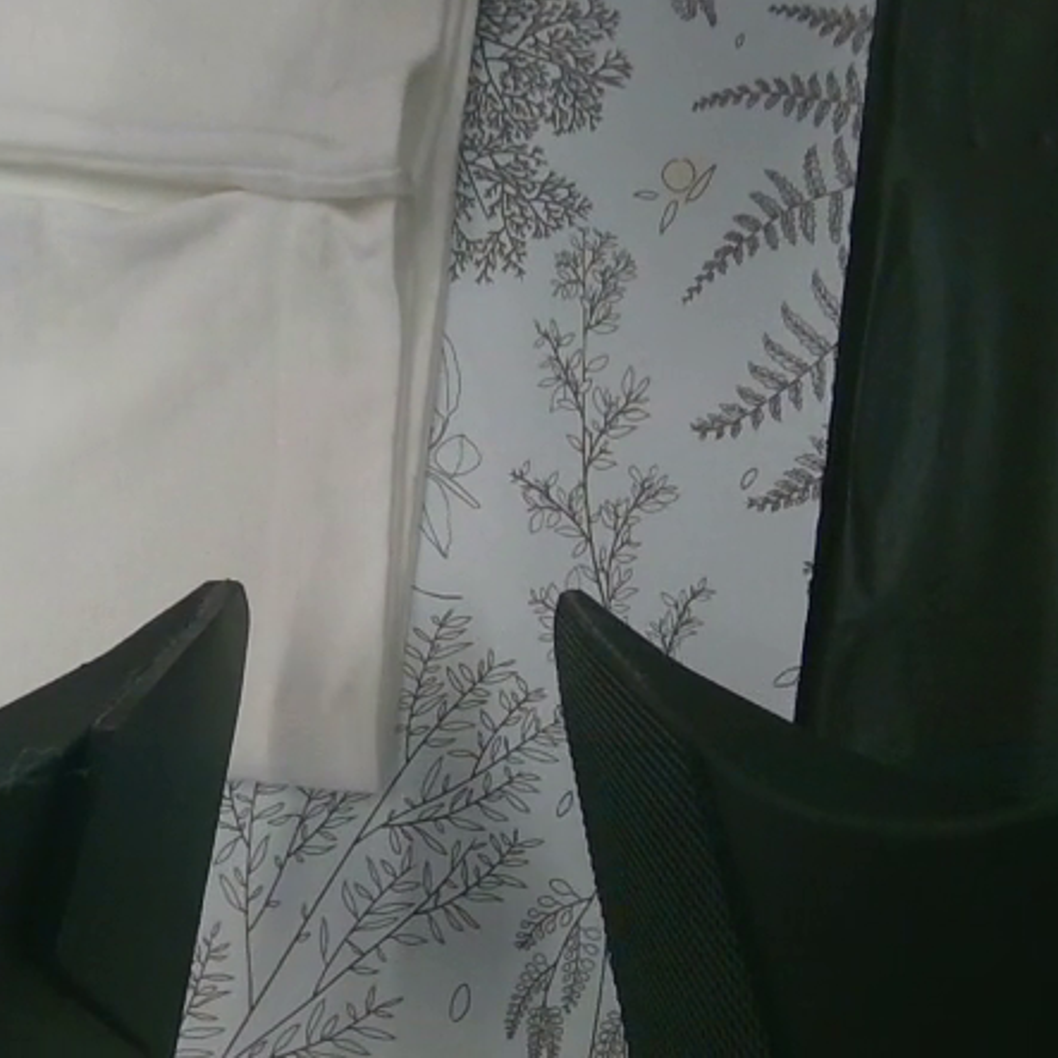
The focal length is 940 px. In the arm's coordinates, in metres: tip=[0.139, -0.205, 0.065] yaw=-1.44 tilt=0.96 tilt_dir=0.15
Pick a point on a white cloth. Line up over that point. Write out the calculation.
White cloth: at (51, 208)
Spot straight below the gripper: (401, 597)
Gap right in the image: about -0.079 m
Gap up in the image: about 0.085 m
Image right, in the arm's axes = (cos(yaw), sin(yaw)) = (cos(-1.44), sin(-1.44)) = (0.130, -0.991)
Image up, in the arm's axes = (-sin(yaw), cos(yaw)) = (0.991, 0.130)
Move = gap right * image right + gap up * image up = -0.079 * (0.130, -0.991) + 0.085 * (0.991, 0.130) = (0.074, 0.089) m
New position = tip + move = (0.139, -0.205) + (0.074, 0.089) = (0.213, -0.116) m
Distance to move = sqrt(0.074^2 + 0.089^2) = 0.116 m
Lined up already (within 0.02 m)? 0.116 >= 0.02, so no
